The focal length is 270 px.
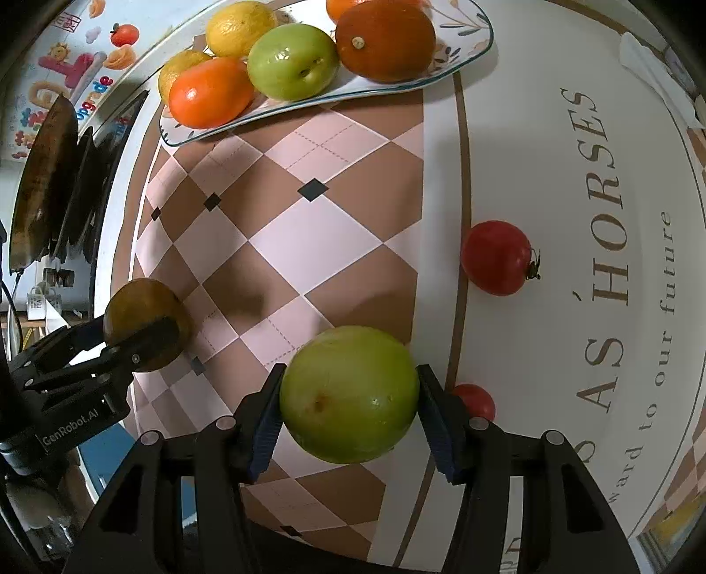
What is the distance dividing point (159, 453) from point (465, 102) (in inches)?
8.28

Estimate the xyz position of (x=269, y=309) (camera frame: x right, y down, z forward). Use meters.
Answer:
(-0.047, 0.006, 0.154)

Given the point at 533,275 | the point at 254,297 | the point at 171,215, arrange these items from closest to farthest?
the point at 533,275
the point at 254,297
the point at 171,215

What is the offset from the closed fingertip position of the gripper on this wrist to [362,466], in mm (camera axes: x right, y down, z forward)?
(6, 59, 7)

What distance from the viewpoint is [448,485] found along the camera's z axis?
12.1cm

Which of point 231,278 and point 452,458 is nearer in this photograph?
point 452,458

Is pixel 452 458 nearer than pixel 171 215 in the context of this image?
Yes

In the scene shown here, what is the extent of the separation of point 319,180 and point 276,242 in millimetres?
44

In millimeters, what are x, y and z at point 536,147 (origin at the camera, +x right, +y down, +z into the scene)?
(103, -84, 107)

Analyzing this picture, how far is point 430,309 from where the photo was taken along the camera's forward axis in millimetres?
127

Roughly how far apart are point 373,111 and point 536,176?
0.101 m

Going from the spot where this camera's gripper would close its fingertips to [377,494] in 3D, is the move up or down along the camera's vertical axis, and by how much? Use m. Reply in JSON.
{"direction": "down", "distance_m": 0.081}

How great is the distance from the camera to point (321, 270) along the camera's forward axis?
0.144 meters

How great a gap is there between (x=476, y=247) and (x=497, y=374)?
0.205ft

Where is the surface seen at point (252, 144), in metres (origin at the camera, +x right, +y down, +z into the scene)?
(-0.070, -0.110, 0.162)

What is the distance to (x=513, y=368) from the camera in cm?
11.3

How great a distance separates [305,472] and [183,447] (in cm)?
11.0

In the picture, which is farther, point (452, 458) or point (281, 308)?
point (281, 308)

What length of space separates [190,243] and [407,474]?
0.700 ft

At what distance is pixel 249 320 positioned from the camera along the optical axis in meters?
0.158

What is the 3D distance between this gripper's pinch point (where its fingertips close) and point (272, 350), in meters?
0.053

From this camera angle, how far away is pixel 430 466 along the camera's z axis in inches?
4.90

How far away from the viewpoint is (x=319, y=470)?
144 millimetres

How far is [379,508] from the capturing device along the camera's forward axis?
133 mm

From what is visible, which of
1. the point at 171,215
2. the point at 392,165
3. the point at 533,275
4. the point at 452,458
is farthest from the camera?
the point at 171,215

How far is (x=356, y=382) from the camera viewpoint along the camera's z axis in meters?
0.080

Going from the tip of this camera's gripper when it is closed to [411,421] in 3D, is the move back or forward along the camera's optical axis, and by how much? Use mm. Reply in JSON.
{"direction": "back", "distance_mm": 39}
